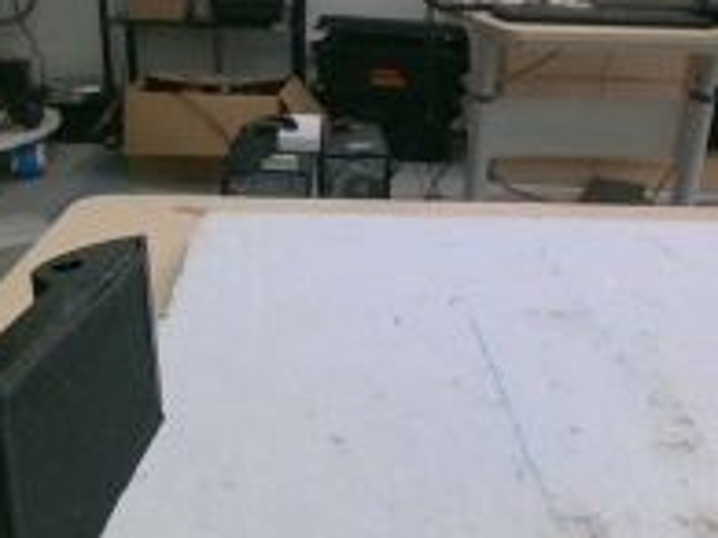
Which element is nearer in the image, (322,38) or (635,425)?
(635,425)

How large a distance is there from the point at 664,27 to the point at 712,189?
4.501 feet

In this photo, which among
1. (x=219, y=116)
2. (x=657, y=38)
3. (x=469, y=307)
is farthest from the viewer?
(x=219, y=116)

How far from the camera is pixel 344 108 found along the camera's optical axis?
288.2 cm

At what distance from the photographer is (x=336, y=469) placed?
0.25 m

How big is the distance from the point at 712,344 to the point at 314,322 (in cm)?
17.0

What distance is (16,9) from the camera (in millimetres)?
3024

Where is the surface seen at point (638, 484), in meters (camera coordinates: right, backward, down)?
(0.088, -0.249, 0.067)

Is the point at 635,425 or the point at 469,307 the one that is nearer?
the point at 635,425

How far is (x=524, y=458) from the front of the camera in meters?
0.26

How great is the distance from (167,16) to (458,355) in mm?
2959

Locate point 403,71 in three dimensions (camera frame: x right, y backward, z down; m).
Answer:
(0.157, -2.800, -0.696)

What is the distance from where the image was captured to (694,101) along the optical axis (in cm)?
199.5

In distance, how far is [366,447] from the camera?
0.26 meters

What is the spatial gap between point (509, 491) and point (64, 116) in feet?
10.08

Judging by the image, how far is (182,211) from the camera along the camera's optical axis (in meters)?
0.52

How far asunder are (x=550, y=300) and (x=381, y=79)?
100.27 inches

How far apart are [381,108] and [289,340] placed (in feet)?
8.55

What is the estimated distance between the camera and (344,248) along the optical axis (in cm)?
42.2

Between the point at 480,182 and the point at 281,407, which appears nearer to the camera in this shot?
the point at 281,407

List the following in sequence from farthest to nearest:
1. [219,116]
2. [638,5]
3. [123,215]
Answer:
[219,116] → [638,5] → [123,215]

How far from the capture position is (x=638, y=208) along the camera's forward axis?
1.669 ft

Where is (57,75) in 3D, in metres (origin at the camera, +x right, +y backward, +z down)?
(-1.185, -3.148, -0.762)
